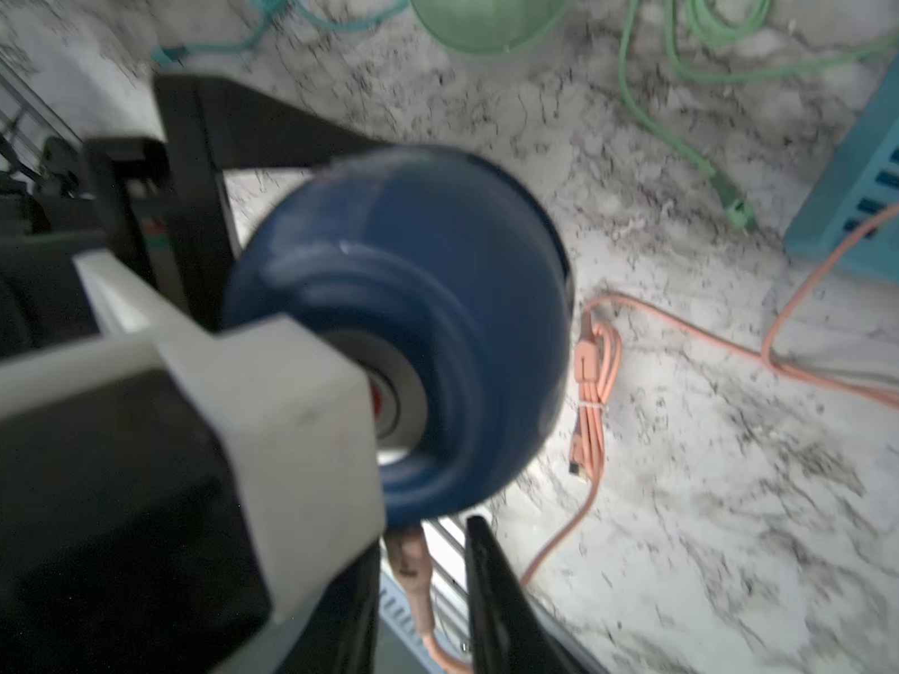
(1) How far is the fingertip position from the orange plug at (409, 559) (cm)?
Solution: roughly 0.6 cm
